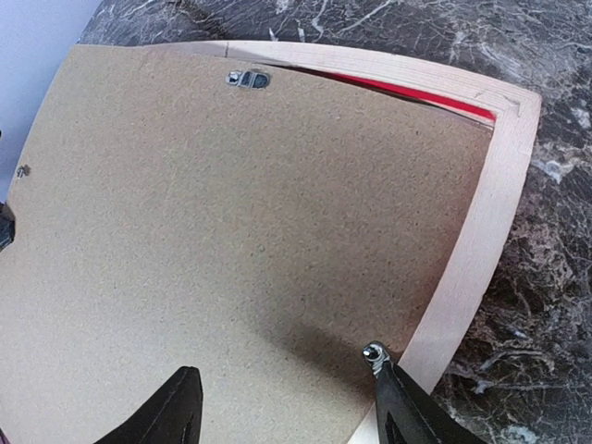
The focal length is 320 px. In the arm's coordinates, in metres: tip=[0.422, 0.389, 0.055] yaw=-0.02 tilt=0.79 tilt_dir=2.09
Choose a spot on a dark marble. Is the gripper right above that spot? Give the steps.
Dark marble: pixel (514, 384)
Going straight down, the gripper lands at: (313, 369)
Error right in the picture ≈ 0.078 m
Error up in the picture ≈ -0.011 m
Picture right, in the arm's axes = (cos(yaw), sin(yaw)) = (cos(-0.02), sin(-0.02)) = (1.000, -0.020)
Picture up, in the arm's axes = (-sin(yaw), cos(yaw)) = (0.020, 1.000)
Move = error right · picture right + error up · picture up = 0.078 · (1.000, -0.020) + (-0.011) · (0.020, 1.000) = (0.078, -0.013) m
Target = tip + move = (0.422, 0.389) + (0.078, -0.013) = (0.500, 0.376) m
Distance to move = √(0.078² + (-0.013)²) = 0.079 m
Lined up (within 0.02 m)? 0.079 ≥ 0.02, so no
